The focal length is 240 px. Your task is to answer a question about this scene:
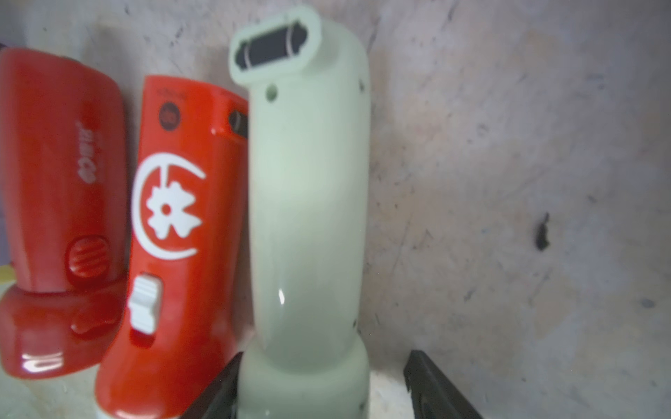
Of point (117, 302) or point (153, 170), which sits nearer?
point (153, 170)

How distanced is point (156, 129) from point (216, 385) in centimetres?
7.6

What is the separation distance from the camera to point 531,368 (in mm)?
83

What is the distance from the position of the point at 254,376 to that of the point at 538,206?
0.101 m

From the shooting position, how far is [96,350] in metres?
0.102

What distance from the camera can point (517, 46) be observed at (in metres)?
0.071

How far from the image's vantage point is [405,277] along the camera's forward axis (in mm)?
90

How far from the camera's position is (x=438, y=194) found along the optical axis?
8.3cm

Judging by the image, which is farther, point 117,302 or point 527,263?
point 117,302

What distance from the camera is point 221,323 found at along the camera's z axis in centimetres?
8.8

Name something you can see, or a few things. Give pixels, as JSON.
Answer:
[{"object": "pale green flashlight", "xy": [308, 217]}]

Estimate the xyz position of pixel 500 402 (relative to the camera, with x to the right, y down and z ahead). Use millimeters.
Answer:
(63, 63, 88)

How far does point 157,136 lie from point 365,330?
9.7 centimetres

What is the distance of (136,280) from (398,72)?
0.351 ft

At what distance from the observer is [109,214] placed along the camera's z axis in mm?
101

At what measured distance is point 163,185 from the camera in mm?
71

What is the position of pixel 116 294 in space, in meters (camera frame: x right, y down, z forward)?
(-0.099, 0.030, 0.108)
